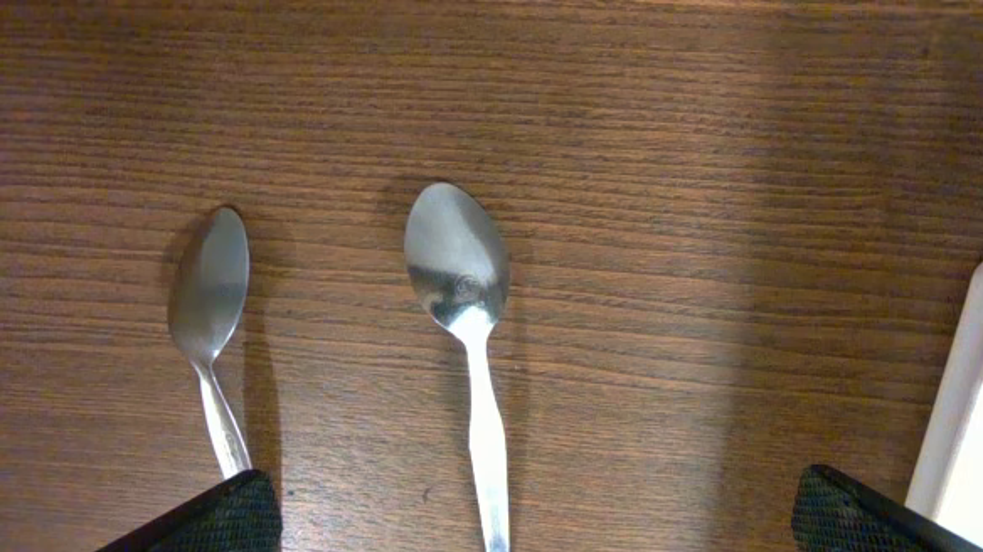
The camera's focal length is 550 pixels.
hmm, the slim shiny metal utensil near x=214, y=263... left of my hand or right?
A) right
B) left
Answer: B)
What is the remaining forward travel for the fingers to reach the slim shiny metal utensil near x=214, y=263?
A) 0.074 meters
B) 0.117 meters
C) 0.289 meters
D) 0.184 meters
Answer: A)
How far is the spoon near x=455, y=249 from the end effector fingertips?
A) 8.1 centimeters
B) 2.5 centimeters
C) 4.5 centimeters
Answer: A)
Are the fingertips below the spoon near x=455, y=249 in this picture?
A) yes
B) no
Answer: A)
